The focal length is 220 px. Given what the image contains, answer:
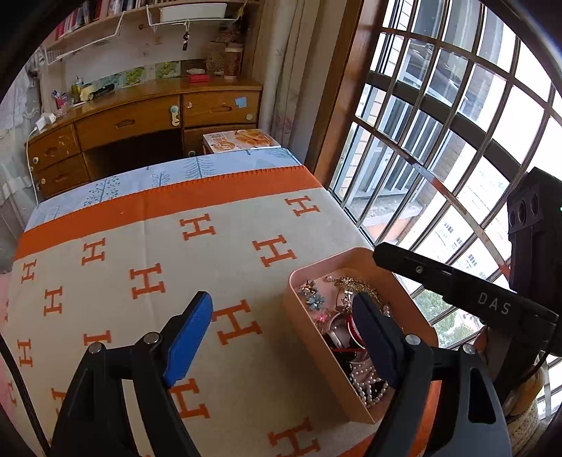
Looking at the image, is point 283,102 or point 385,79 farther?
point 283,102

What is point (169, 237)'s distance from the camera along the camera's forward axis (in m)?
0.276

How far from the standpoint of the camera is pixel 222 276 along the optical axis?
0.831ft

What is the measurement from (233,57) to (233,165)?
2.580 ft

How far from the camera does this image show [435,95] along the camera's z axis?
0.389m

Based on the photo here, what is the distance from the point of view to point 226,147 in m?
0.654

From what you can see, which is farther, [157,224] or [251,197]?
[251,197]

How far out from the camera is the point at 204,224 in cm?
30.1

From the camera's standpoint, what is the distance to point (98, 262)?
22.4 centimetres

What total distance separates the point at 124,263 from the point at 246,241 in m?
0.175

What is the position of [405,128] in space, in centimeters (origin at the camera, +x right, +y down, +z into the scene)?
(37.7, -32.9, 50.6)

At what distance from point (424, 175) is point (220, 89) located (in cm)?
80.1

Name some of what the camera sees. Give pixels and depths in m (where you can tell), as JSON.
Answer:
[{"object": "pink tray", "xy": [316, 338], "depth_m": 0.188}, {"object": "pearl strand", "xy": [365, 383]}, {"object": "wooden desk", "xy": [141, 120], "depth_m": 0.643}, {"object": "beige blanket", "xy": [141, 246], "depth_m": 0.257}, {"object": "barred window", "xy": [457, 141]}, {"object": "blue printed sheet", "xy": [176, 176], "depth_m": 0.368}]

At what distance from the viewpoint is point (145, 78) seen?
2.705 ft

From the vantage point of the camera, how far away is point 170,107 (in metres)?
0.667

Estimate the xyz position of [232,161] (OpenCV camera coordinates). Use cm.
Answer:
(-9.8, -15.9, 42.2)

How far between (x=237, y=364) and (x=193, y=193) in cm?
27.2

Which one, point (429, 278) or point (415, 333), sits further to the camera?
point (415, 333)
